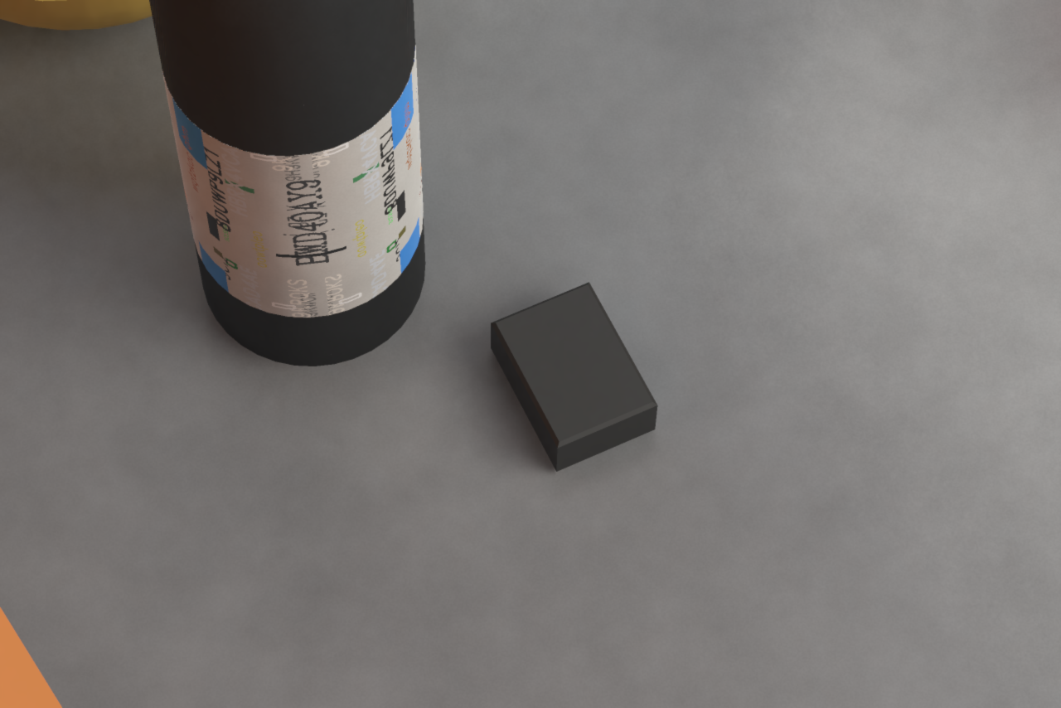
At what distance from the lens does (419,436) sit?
3.642 ft

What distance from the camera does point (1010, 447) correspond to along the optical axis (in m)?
1.11

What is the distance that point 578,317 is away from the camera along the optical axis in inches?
43.61

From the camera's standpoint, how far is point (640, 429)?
1.10m

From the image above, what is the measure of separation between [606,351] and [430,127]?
136 mm

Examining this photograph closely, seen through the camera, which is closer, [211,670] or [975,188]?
[211,670]

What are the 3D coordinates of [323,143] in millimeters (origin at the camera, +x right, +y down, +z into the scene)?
(-70, -71, 983)

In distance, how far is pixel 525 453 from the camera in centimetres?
110.7

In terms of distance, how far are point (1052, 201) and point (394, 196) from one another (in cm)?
28.2

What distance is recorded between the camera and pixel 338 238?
3.417ft

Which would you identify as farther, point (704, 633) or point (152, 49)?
point (152, 49)

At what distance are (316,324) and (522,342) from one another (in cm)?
7.8

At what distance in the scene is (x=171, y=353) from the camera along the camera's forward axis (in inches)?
44.32

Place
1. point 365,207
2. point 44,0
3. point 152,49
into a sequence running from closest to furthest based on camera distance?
1. point 365,207
2. point 44,0
3. point 152,49

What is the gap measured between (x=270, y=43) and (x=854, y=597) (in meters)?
0.32

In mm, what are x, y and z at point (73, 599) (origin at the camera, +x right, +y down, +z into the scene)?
(-169, 91, 1078)

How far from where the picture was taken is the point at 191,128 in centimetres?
99.7

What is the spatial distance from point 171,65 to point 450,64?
23.5cm

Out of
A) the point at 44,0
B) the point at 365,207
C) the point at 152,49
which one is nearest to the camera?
the point at 365,207

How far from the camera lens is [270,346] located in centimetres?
111.5

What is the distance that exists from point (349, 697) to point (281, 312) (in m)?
0.15

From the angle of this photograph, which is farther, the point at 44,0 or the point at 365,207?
the point at 44,0

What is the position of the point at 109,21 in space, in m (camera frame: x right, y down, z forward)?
(-0.165, -0.130, 1.139)
